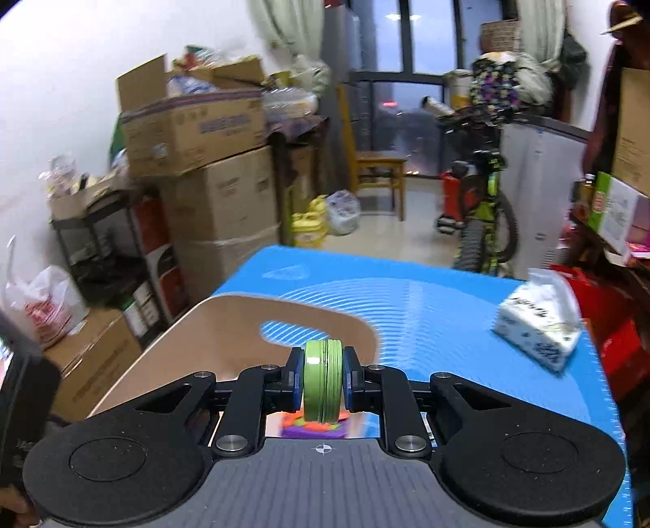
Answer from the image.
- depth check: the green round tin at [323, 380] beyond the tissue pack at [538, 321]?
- Nope.
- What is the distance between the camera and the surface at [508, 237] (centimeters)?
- About 124.8 centimeters.
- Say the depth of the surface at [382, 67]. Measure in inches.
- About 92.8 inches.
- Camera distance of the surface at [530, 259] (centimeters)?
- About 124.2 centimeters.
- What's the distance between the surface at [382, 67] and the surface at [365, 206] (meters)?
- About 1.541 meters.
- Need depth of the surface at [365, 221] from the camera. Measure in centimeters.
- About 202.4 centimeters.
